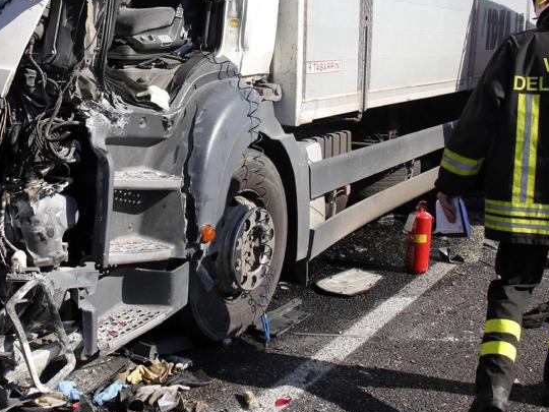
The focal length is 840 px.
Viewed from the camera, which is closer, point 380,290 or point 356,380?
point 356,380

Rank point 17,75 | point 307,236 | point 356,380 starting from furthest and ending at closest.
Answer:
point 307,236 > point 356,380 > point 17,75

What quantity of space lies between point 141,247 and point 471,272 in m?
3.04

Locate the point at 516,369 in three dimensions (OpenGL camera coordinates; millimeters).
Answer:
(1196, -807, -4124)

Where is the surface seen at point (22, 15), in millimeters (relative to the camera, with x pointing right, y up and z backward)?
(-934, 705, -3142)

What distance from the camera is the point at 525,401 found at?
3779mm

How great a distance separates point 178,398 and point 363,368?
0.97 meters

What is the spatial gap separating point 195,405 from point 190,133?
118 centimetres

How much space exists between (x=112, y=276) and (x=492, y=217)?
1619 mm

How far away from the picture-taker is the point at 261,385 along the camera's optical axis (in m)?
3.88

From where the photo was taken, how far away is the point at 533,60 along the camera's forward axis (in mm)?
3492

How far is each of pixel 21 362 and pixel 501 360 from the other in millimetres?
1913

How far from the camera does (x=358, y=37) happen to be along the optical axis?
5.46 meters

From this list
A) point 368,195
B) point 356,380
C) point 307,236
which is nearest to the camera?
point 356,380

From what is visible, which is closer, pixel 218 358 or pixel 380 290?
pixel 218 358

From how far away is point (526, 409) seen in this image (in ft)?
12.1

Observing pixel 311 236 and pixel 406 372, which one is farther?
pixel 311 236

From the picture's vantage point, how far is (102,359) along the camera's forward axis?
4038 mm

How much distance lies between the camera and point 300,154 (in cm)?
468

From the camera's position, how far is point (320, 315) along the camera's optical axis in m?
4.87

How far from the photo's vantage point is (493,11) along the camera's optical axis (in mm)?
8507

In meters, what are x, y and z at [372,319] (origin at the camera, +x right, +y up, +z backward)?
(0.56, -0.65, -4.80)

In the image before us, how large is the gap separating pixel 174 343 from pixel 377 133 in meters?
3.11
